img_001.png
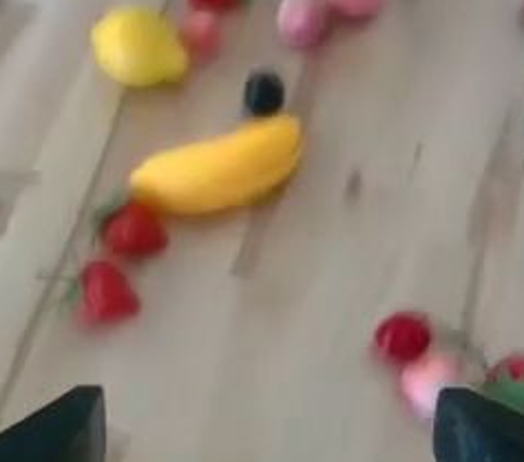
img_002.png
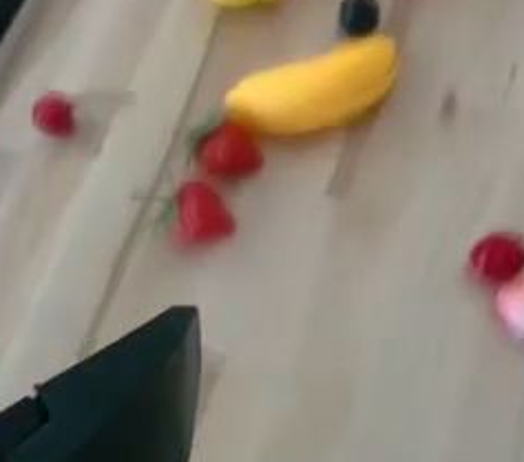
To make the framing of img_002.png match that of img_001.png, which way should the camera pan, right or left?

Right.

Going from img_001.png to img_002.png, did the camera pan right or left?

Left.

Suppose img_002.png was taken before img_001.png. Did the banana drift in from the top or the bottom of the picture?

The top.

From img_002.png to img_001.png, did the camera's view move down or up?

Up.

